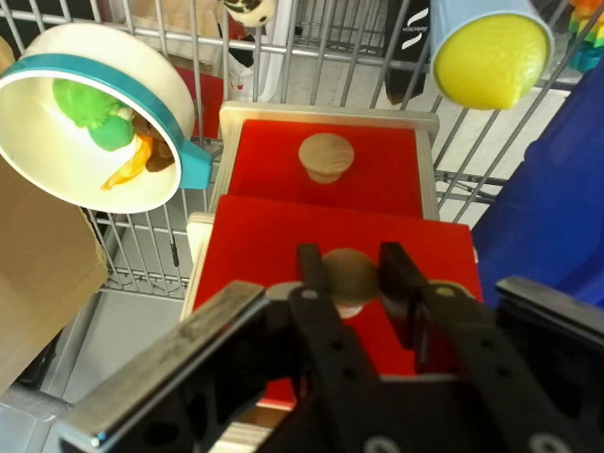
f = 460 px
[request] Out of the yellow-topped cup located at (491, 60) and the round wooden knob located at (350, 279), which one is the farther away?
[reply] the yellow-topped cup
[request] Out of the point at (569, 231) and the point at (151, 353), which one is the farther away?
[reply] the point at (569, 231)
[request] Out of the point at (160, 244) and the point at (458, 185), which one is the farther away?
[reply] the point at (160, 244)
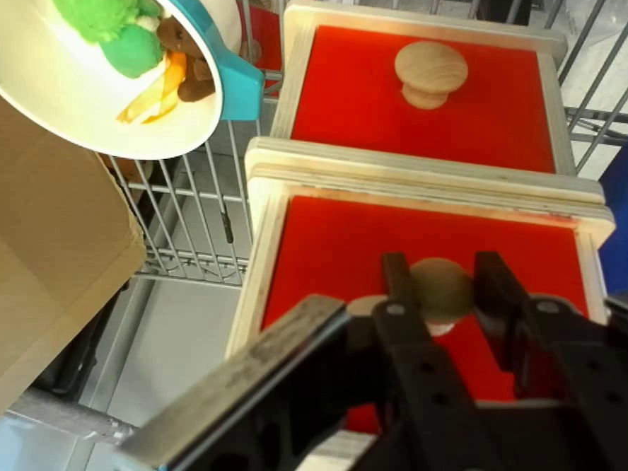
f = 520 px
[request] Out of the top drawer located at (327, 252) and the point at (189, 376), which one is the farther away?
[reply] the point at (189, 376)
[request] Out of the point at (590, 189) and the point at (178, 249), which one is the farther away?
[reply] the point at (178, 249)
[request] Out of the point at (315, 353) and the point at (216, 204), which one is the farther away?
[reply] the point at (216, 204)
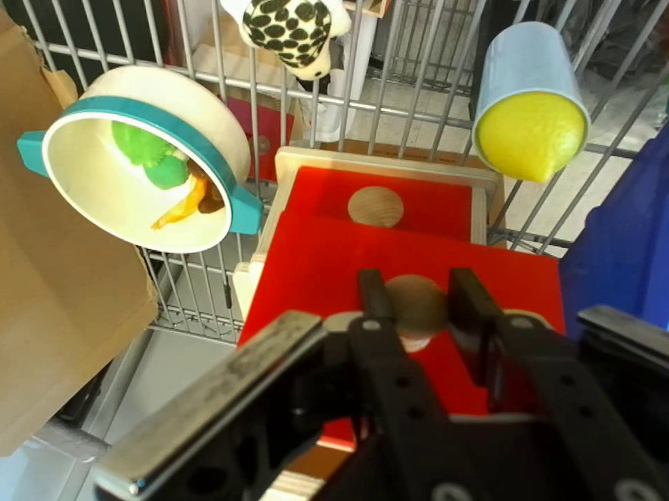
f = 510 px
[request] Out of the point at (548, 345) and the cream-and-teal pot located at (142, 167), which one is the farther away?
[reply] the cream-and-teal pot located at (142, 167)
[request] Out of the point at (517, 32) and the point at (344, 216), which one is the farther away?
[reply] the point at (344, 216)
[request] Out of the point at (114, 474) and the spotted toy located at (288, 27), which one is the farther away?
[reply] the spotted toy located at (288, 27)
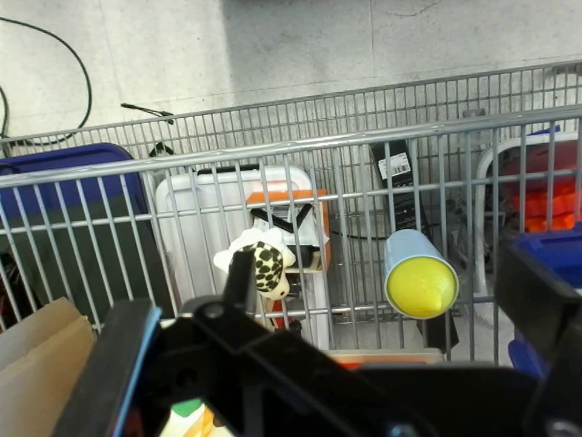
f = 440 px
[request] Out of the yellow-topped cylinder located at (423, 284) and the spotted turtle toy located at (268, 267), which one is the farther away?
[reply] the spotted turtle toy
[request] Out of the point at (18, 365) and the point at (76, 64), which one is the farther away?
[reply] the point at (76, 64)
